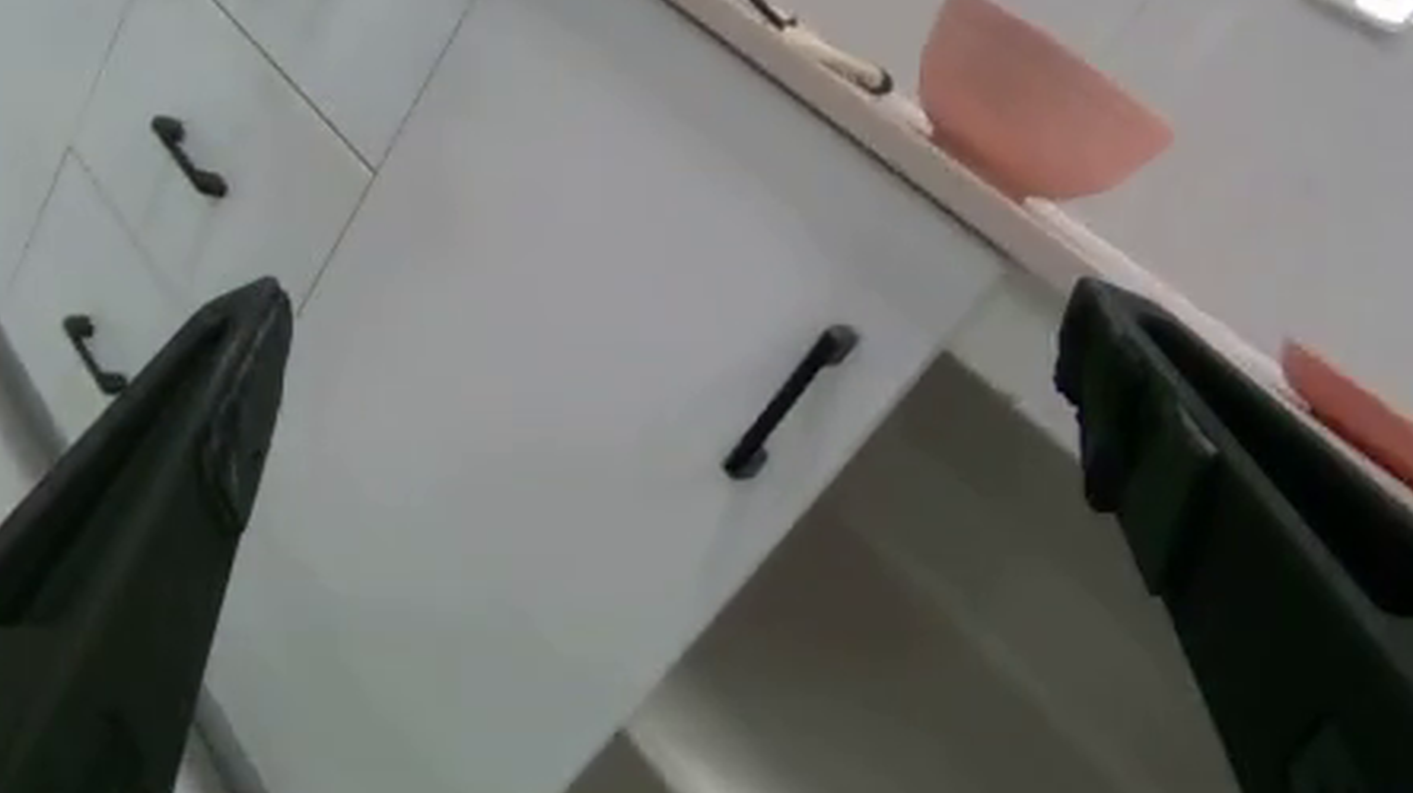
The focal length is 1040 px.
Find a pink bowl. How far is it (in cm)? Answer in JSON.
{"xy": [1042, 125], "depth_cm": 51.9}
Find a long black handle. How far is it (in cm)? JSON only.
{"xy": [838, 342], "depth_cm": 52.4}
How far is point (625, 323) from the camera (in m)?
0.61
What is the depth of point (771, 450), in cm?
56.0
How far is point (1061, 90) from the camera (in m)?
0.51
